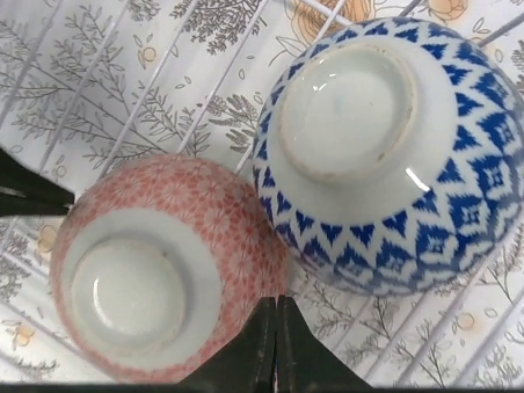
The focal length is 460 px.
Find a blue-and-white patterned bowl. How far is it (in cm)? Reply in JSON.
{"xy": [392, 167], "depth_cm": 14.7}
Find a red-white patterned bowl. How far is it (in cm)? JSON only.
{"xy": [168, 254], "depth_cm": 17.9}
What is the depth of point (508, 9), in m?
0.223
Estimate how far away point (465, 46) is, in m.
0.154
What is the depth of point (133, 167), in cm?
20.3
